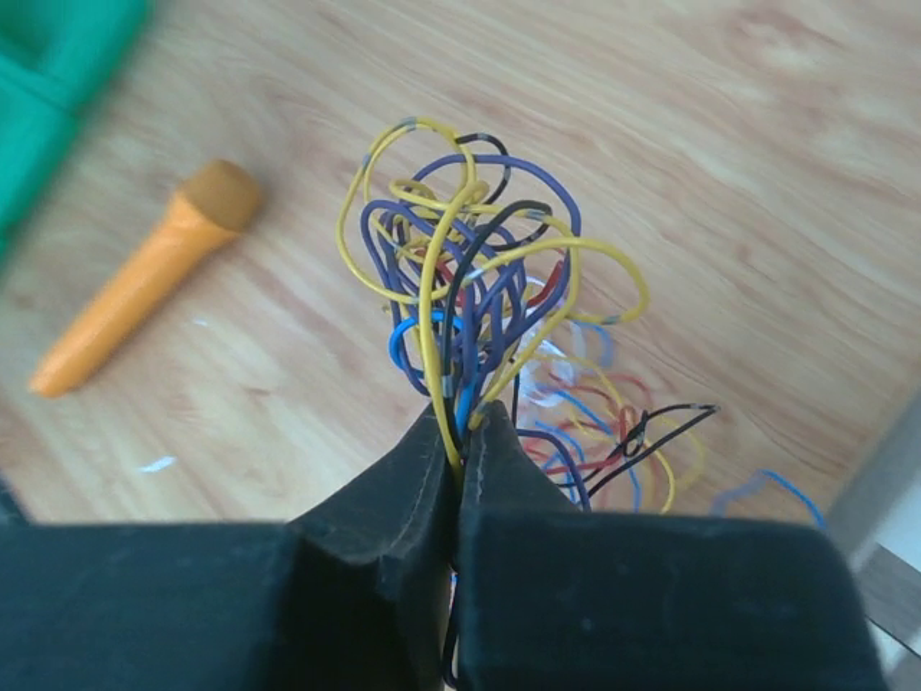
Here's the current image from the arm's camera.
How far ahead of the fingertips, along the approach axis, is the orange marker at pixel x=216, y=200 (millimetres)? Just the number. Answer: 243
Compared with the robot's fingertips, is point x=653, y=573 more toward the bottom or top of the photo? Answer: bottom
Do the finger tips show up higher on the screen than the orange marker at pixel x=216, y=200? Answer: no
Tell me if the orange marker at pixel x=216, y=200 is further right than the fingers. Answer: no
